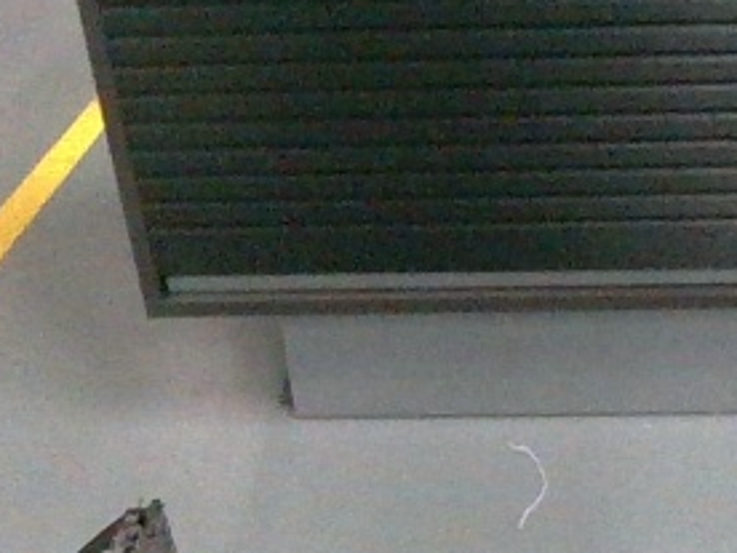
Measure point [444, 201] to point [700, 311], straight line. Answer in millimetres. 256 millimeters
Need to know the nearer one: point [148, 543] or point [129, 220]. point [148, 543]
Which one's further back, point [572, 65] or point [700, 311]? point [700, 311]
What's the range from the camera to point [222, 370]? Answer in millimetres. 1098 millimeters
How far is point [148, 543] away from point [222, 370]? Answer in millimetres. 1011 millimeters
Give me the depth of point [444, 201]. Answer in millimetres. 823 millimeters
